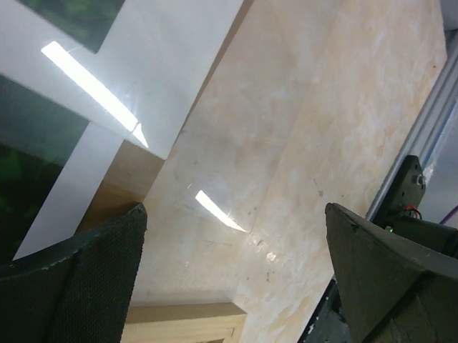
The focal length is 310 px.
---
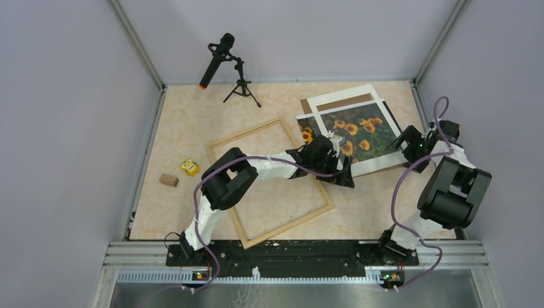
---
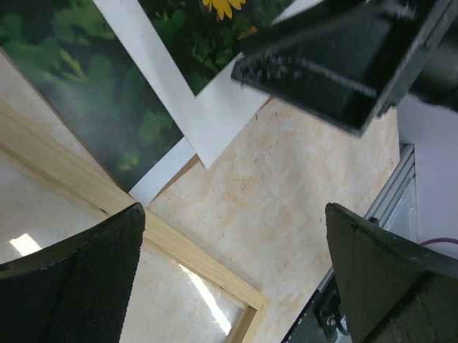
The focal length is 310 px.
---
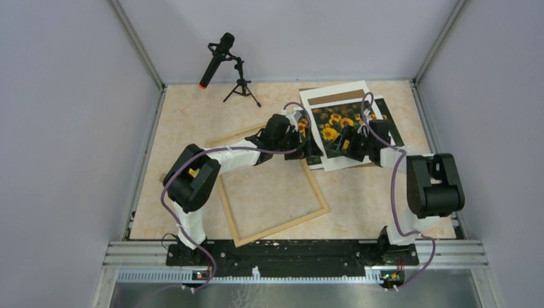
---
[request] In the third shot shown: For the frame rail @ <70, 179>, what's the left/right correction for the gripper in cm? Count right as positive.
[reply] -8.7
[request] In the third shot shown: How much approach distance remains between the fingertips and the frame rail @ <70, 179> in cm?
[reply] 2.0
